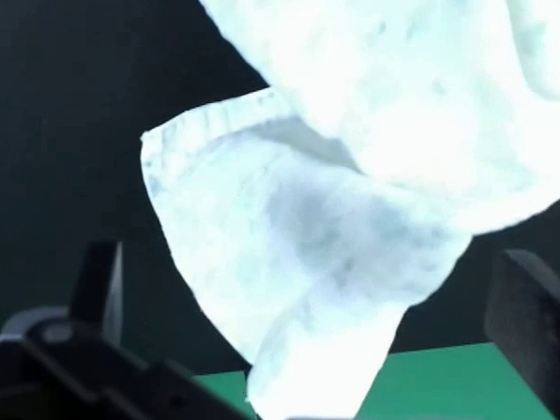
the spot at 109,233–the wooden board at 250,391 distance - No wooden board in view.
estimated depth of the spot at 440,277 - 20.5 centimetres.
